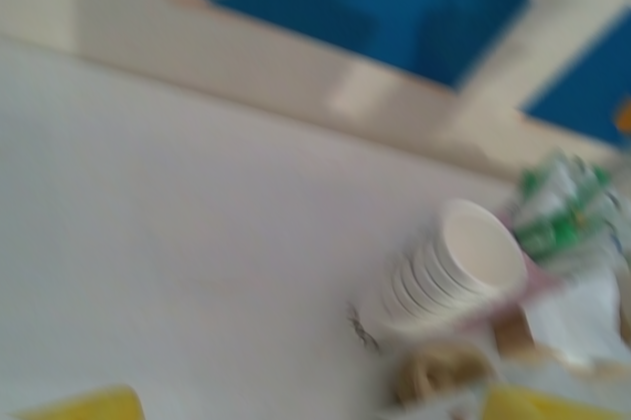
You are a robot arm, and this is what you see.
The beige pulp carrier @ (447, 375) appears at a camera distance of 47.2 cm.
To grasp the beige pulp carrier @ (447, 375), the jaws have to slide right.
